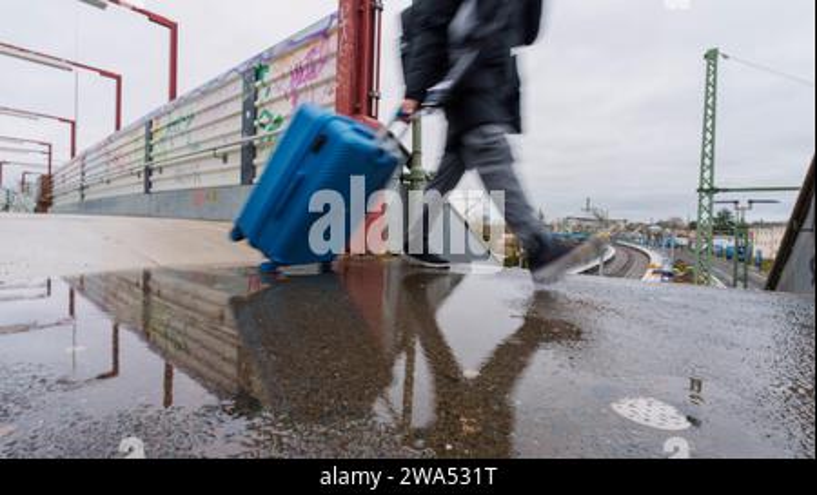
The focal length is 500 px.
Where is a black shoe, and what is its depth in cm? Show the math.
Location: (560, 256)
Edge pixels: (531, 267), (605, 243)
Size in the image = √((605 − 531)² + (267 − 243)²) = 78 px
Actual size ≈ 30.4 cm
Depth = focal length × actual size ÷ size in the image = 500 × 30.4 ÷ 78 = 194.9 cm
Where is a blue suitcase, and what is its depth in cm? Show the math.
Location: (307, 174)
Edge pixels: (255, 247), (362, 124)
Size in the image = √((362 − 255)² + (247 − 124)²) = 163 px
Actual size ≈ 71.4 cm
Depth = focal length × actual size ÷ size in the image = 500 × 71.4 ÷ 163 = 219.0 cm
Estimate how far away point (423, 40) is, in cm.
200.2
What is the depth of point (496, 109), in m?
1.927
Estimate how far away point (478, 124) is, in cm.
194.9
